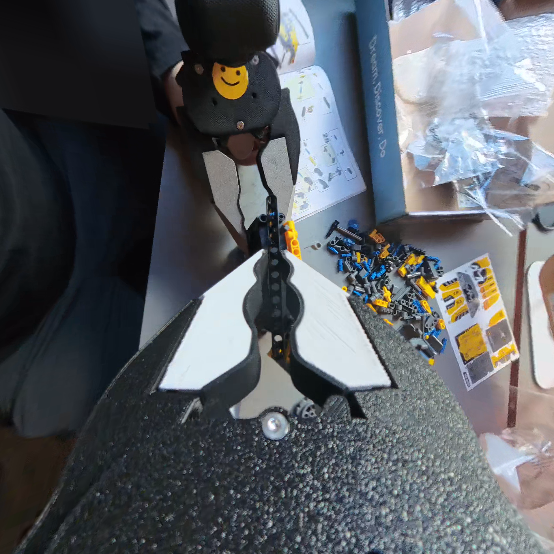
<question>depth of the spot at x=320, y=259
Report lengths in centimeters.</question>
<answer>31.7 centimeters</answer>
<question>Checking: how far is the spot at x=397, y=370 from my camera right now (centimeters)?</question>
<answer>6.8 centimeters</answer>
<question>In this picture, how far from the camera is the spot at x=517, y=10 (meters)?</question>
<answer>0.342 meters</answer>
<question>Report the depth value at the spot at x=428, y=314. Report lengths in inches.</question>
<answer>13.7 inches</answer>
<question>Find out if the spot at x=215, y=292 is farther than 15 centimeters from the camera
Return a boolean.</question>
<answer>false</answer>
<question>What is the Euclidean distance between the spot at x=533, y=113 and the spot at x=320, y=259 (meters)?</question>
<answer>0.371 meters</answer>
